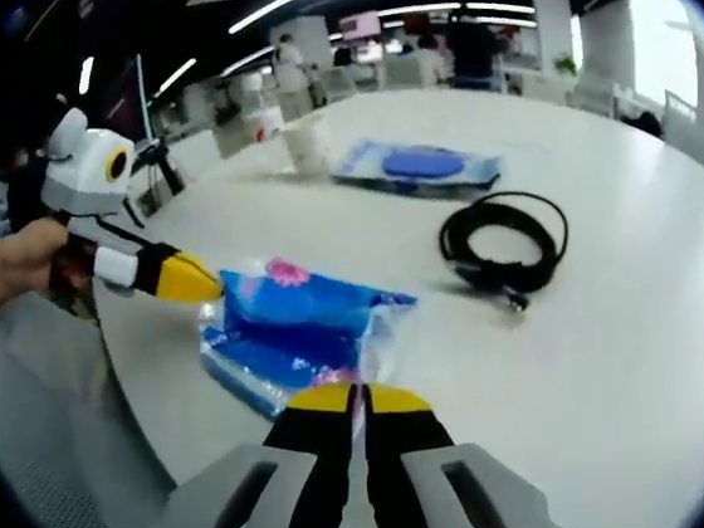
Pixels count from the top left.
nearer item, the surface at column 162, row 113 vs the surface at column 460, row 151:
The surface at column 460, row 151.
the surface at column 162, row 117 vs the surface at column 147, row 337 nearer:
The surface at column 147, row 337.
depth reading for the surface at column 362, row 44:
2595 millimetres.
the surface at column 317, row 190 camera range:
337 millimetres.
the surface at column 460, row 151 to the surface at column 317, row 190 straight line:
220 millimetres.
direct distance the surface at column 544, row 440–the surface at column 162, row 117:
6049 millimetres.
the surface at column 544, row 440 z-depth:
90 millimetres.
